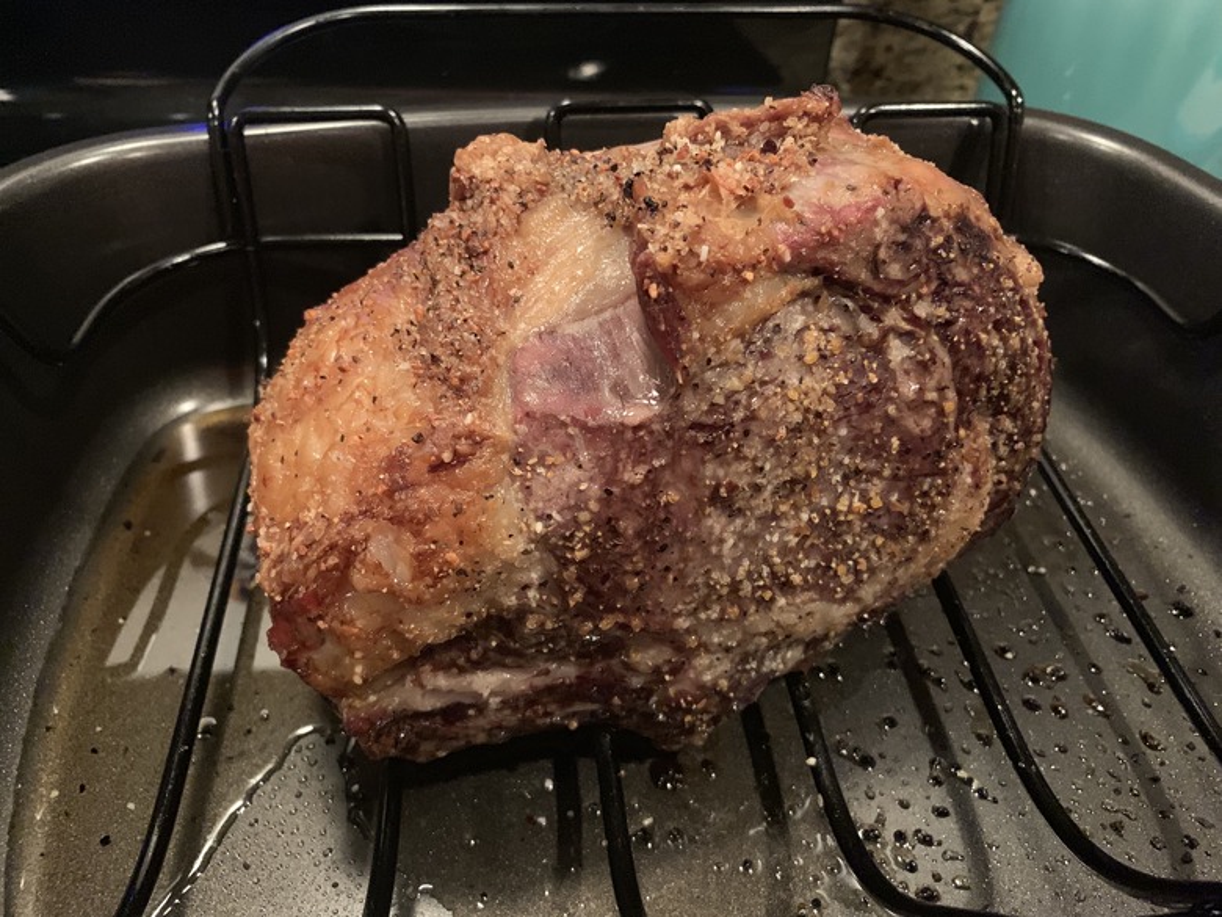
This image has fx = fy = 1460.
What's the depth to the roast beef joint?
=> I'd say 343mm.
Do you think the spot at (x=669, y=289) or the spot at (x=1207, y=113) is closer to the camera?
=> Closer: the spot at (x=669, y=289)
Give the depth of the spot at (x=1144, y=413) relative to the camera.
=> Its depth is about 482mm.
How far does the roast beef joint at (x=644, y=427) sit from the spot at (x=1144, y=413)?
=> Looks like 218mm.
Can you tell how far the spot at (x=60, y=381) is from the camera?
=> About 444mm from the camera.
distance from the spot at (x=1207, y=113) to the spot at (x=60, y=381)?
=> I'd say 395mm.
